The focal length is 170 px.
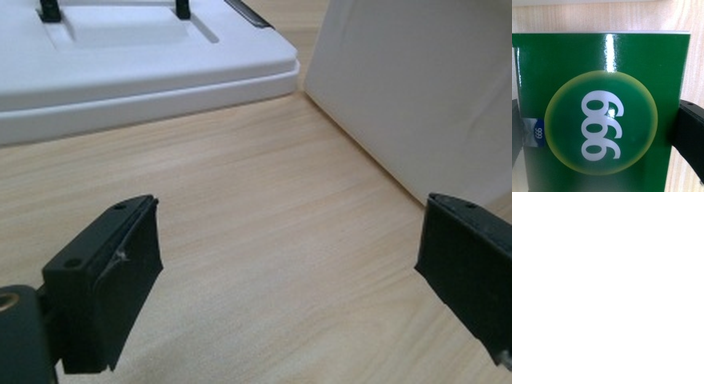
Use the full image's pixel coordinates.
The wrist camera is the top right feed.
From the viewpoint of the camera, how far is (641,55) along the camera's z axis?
0.074 meters

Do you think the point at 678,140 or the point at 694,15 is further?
the point at 694,15

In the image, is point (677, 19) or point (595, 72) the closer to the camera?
point (595, 72)

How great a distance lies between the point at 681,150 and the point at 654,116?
2.2 centimetres

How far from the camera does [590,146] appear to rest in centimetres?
7.9

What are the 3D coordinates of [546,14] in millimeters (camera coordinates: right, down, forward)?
(-49, -65, 132)

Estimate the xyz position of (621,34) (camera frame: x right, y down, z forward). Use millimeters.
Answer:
(5, -24, 70)

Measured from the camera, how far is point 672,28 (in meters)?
0.154

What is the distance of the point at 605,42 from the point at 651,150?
0.179 ft

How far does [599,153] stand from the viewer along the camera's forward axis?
0.081m

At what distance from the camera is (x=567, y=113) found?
75 mm

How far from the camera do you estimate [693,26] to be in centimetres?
15.6

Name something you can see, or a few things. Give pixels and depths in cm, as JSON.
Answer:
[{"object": "green box", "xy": [600, 112], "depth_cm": 7.6}]

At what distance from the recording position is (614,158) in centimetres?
8.3

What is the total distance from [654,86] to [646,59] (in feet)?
0.041

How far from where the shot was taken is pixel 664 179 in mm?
92

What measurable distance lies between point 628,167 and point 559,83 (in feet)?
0.169
